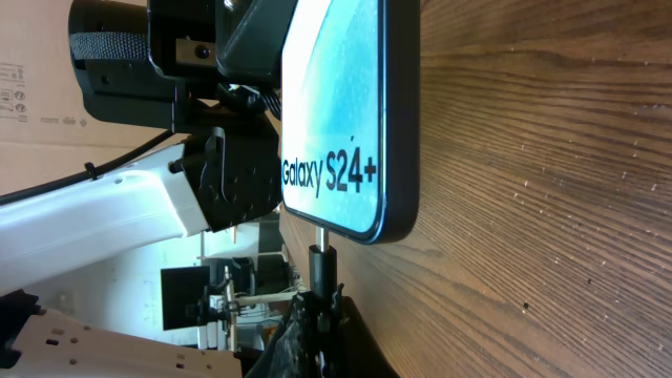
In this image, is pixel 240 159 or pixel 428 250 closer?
pixel 240 159

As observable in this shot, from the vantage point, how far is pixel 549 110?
0.20 metres

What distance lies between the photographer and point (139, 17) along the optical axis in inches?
7.64

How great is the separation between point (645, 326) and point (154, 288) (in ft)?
15.31

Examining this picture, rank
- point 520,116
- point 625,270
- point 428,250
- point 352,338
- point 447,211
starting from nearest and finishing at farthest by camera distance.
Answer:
1. point 352,338
2. point 625,270
3. point 520,116
4. point 447,211
5. point 428,250

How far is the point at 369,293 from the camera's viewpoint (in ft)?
1.35

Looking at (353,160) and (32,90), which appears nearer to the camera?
(353,160)

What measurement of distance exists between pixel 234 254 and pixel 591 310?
157.54 inches

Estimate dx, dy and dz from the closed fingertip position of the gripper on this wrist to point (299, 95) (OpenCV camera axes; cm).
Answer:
(-1.0, -6.3, 0.9)

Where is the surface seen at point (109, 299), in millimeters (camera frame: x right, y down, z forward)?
(-2637, 1327, 3988)

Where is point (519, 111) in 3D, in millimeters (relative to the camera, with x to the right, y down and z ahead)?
(118, -48, 215)

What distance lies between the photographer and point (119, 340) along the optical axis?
0.31m

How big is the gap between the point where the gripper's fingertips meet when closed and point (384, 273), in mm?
292

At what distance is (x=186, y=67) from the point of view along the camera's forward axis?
146mm

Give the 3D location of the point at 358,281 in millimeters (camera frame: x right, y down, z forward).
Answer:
(33, 121, 437)

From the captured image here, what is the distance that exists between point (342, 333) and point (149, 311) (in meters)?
4.78

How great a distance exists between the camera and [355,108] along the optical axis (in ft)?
0.22

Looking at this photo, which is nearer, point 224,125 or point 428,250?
point 224,125

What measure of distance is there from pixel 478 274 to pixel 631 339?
0.314 ft

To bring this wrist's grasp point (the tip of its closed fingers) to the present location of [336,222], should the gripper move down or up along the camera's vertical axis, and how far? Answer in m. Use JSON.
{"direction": "up", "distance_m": 0.027}

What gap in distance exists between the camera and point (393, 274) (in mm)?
358

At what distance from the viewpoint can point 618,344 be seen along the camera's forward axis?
0.16 meters

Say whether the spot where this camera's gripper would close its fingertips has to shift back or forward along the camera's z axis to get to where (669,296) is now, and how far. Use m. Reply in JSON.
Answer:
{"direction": "forward", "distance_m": 0.051}

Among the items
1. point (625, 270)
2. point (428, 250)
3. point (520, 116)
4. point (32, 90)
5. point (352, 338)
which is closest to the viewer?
point (352, 338)

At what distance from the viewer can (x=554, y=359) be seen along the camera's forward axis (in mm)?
192

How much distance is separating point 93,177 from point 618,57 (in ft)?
1.05

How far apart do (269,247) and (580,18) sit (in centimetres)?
393.4
